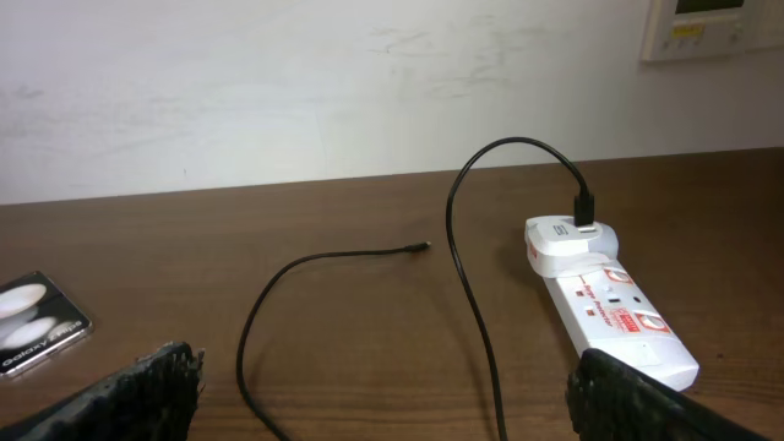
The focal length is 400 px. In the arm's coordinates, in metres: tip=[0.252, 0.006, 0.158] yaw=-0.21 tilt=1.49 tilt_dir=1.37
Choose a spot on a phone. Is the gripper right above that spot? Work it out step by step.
Phone: at (44, 324)
Spot straight below the gripper: below the picture
Offset right in the picture ≈ -0.351 m
Offset up in the picture ≈ 0.212 m
Picture right, in the arm's axes = (cos(yaw), sin(yaw)) = (cos(-0.21), sin(-0.21)) = (0.978, -0.208)
Picture up, in the arm's axes = (-sin(yaw), cos(yaw)) = (0.208, 0.978)
Move = offset right × picture right + offset up × picture up = -0.351 × (0.978, -0.208) + 0.212 × (0.208, 0.978) = (-0.299, 0.280) m
Target = tip + move = (0.252, 0.006) + (-0.299, 0.280) = (-0.047, 0.286) m
Distance to move = √((-0.299)² + 0.280²) = 0.410 m
Lined up (within 0.02 m)? 0.410 ≥ 0.02, so no
